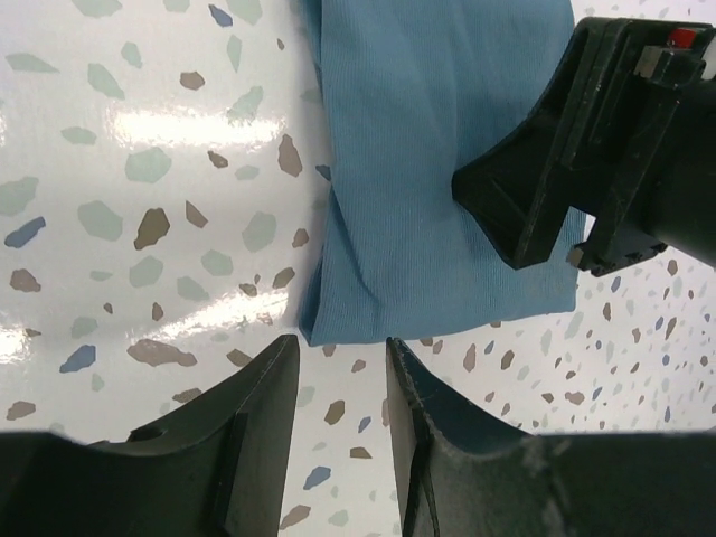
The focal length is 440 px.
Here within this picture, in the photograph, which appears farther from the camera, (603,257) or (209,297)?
(209,297)

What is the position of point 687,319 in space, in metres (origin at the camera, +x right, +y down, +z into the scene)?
(0.351, 0.051, 0.470)

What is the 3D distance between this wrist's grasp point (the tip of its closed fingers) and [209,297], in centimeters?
9.5

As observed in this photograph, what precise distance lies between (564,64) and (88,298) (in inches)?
8.46

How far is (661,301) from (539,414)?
0.189 metres

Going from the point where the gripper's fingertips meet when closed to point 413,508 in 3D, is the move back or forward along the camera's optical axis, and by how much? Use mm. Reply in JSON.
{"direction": "back", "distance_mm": 71}

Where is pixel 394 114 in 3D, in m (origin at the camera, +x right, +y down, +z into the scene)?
(0.015, -0.081, 0.225)

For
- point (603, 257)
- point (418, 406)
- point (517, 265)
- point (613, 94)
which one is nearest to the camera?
point (418, 406)

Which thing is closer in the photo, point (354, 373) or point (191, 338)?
point (191, 338)

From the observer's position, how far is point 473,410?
0.282 feet

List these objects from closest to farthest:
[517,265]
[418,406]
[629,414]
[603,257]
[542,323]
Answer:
[418,406], [603,257], [517,265], [542,323], [629,414]

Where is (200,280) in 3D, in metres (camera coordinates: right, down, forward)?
(-0.079, 0.004, 0.210)

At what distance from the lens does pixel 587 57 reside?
0.488ft

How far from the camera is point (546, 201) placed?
0.590 feet

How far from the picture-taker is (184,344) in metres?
0.212

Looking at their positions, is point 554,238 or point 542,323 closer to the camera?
point 554,238

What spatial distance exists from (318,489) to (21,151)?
23.1 cm

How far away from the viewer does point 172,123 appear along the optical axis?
7.56 inches

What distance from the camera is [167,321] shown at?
0.676ft

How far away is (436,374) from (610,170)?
0.173m

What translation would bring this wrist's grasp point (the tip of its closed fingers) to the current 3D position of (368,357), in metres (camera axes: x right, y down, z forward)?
(0.010, 0.028, 0.119)

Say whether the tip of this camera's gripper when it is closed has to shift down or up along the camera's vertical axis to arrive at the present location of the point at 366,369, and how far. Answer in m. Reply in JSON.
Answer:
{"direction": "down", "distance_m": 0.036}

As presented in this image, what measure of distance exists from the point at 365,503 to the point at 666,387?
0.379 m

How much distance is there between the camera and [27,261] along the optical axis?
0.573 feet

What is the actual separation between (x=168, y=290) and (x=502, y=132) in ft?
0.685

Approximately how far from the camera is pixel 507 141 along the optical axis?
0.202 meters

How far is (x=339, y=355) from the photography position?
0.257 meters
